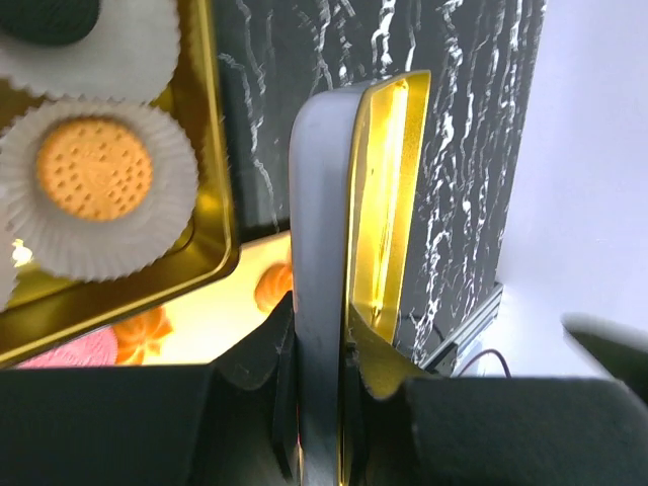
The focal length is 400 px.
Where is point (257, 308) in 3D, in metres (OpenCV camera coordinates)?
(-0.052, 0.048, 0.305)

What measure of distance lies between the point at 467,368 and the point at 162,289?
2.400 ft

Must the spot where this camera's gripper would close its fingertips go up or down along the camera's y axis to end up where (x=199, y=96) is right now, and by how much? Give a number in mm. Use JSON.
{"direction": "up", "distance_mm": 91}

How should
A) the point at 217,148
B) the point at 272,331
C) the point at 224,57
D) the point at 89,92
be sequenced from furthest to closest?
1. the point at 224,57
2. the point at 217,148
3. the point at 89,92
4. the point at 272,331

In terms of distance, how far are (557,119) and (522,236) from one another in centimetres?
21.3

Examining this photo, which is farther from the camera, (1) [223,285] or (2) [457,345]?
(2) [457,345]

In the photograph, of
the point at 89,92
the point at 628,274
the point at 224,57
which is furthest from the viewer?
the point at 628,274

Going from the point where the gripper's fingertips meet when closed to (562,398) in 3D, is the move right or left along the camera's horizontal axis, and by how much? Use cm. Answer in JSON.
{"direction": "right", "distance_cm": 2.2}

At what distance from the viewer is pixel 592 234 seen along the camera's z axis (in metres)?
0.657

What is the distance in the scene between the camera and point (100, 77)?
0.172 metres

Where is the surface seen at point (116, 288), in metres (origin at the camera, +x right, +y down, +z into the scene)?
(-0.102, 0.020, 0.191)

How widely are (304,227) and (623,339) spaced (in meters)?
0.199

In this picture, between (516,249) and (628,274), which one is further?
(516,249)

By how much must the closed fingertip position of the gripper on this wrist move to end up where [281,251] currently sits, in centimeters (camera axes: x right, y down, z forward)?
(-3.2, -1.5, 15.8)

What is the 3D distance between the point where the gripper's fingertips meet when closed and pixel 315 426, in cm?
5.3

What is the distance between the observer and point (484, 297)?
743 mm

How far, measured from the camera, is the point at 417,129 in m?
0.221

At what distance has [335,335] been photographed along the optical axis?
0.093 meters

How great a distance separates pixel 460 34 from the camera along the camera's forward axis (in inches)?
16.17

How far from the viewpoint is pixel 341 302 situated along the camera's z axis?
3.53 inches

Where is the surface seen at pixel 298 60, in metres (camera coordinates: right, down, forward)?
(-0.019, -0.128, 0.269)

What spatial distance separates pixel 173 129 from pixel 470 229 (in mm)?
493

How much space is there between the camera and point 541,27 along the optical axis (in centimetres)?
56.9

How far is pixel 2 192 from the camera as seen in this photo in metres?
0.150

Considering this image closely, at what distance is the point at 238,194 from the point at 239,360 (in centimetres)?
19.9

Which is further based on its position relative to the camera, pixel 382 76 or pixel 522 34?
pixel 522 34
